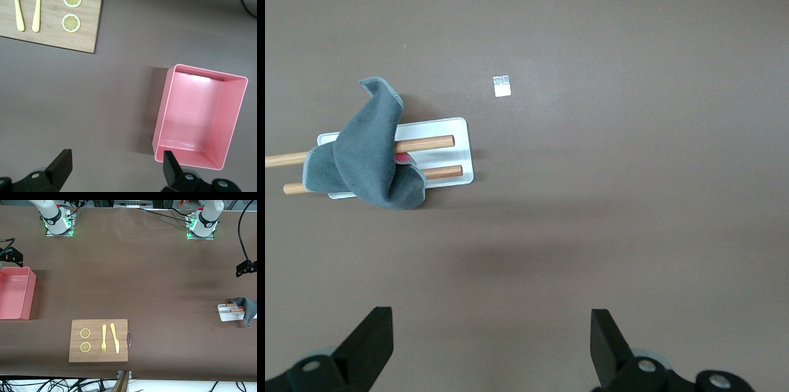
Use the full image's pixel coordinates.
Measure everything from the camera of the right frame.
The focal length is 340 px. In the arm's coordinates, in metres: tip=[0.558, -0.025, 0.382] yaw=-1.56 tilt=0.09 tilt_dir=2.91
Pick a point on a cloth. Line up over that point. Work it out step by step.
Cloth: at (369, 154)
Where the gripper would land: (513, 184)
Error right in the image ≈ -0.163 m
Error up in the image ≈ 0.063 m
Image right, in the arm's axes = (cos(yaw), sin(yaw)) = (cos(-1.56), sin(-1.56)) = (0.011, -1.000)
Image up, in the arm's axes = (-sin(yaw), cos(yaw)) = (1.000, 0.011)
Move = error right · image right + error up · image up = -0.163 · (0.011, -1.000) + 0.063 · (1.000, 0.011) = (0.061, 0.164) m
Target = tip + move = (0.558, -0.025) + (0.061, 0.164) = (0.619, 0.139) m
Distance to move = √(0.061² + 0.164²) = 0.175 m
Lined up before moving (within 0.02 m)? 0.175 ≥ 0.02, so no
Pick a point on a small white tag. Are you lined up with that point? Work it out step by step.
Small white tag: at (500, 86)
Where the gripper would land: (513, 184)
Error right in the image ≈ -0.016 m
Error up in the image ≈ 0.154 m
Image right, in the arm's axes = (cos(yaw), sin(yaw)) = (cos(-1.56), sin(-1.56)) = (0.011, -1.000)
Image up, in the arm's axes = (-sin(yaw), cos(yaw)) = (1.000, 0.011)
Move = error right · image right + error up · image up = -0.016 · (0.011, -1.000) + 0.154 · (1.000, 0.011) = (0.154, 0.018) m
Target = tip + move = (0.558, -0.025) + (0.154, 0.018) = (0.712, -0.007) m
Distance to move = √(0.154² + 0.018²) = 0.155 m
Lined up (within 0.02 m)? 0.155 ≥ 0.02, so no
